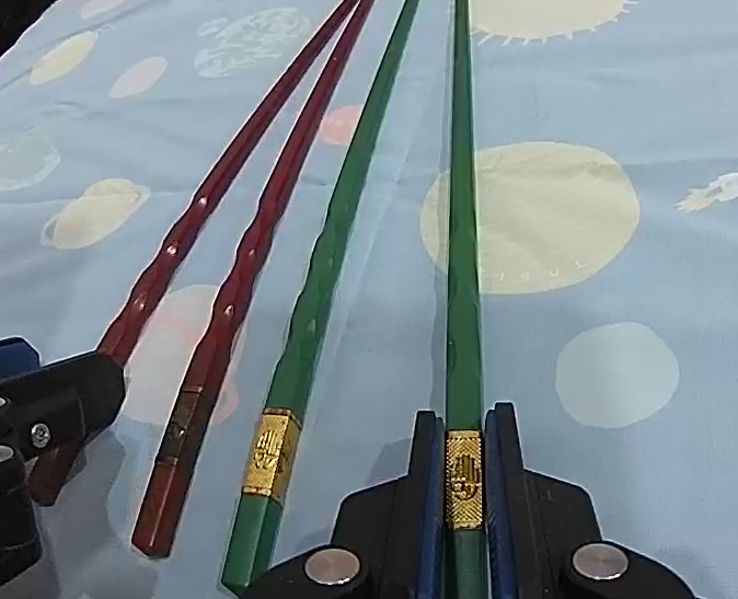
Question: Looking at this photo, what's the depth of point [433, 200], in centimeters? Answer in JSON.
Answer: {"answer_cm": 17.2}

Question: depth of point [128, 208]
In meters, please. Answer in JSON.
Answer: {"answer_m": 0.214}

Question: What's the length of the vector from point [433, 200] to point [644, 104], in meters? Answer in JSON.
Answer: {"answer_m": 0.065}

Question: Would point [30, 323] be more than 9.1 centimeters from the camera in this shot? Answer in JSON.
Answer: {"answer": true}

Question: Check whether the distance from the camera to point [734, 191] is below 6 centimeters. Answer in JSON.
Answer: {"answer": false}

